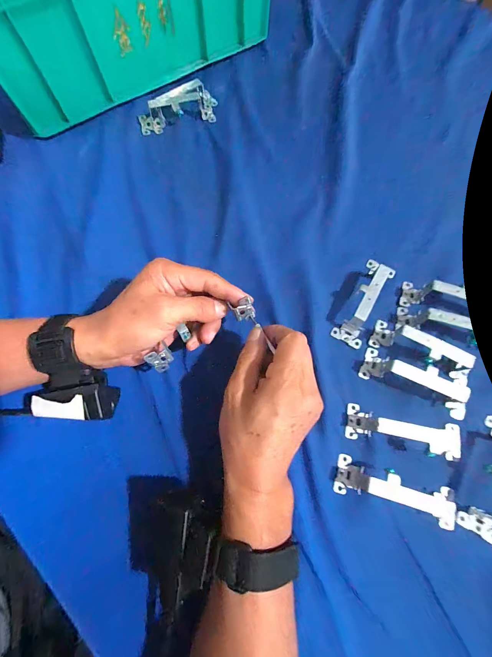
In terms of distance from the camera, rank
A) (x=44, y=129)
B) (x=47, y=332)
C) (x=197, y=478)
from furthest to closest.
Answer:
1. (x=44, y=129)
2. (x=197, y=478)
3. (x=47, y=332)

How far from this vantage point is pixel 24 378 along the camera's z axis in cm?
25.1

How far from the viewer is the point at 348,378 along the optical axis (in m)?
0.288

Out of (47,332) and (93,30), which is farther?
(93,30)

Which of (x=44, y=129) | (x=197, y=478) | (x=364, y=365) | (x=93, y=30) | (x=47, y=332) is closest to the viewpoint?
(x=47, y=332)

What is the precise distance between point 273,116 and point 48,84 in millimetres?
334

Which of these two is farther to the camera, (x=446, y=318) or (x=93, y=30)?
(x=93, y=30)

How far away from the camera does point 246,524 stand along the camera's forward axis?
0.200m

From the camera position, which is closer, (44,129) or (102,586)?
(102,586)

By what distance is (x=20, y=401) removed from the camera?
0.902ft

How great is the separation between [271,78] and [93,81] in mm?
284

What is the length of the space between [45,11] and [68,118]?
0.357 feet

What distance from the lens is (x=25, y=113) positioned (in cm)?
36.2

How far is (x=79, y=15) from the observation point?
31.1 centimetres

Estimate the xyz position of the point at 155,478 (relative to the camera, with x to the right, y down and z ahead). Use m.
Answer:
(-0.086, 0.142, 0.263)

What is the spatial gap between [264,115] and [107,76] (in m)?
0.247

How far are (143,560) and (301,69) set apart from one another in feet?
2.324

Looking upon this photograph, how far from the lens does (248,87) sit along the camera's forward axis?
470 millimetres

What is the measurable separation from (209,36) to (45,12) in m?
0.218

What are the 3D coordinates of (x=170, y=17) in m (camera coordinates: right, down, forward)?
(-0.101, -0.418, 0.372)

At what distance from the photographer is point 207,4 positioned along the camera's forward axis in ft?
1.248

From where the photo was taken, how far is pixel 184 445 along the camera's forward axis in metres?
0.274

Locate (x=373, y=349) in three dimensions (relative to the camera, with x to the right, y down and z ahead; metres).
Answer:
(0.135, 0.022, 0.294)
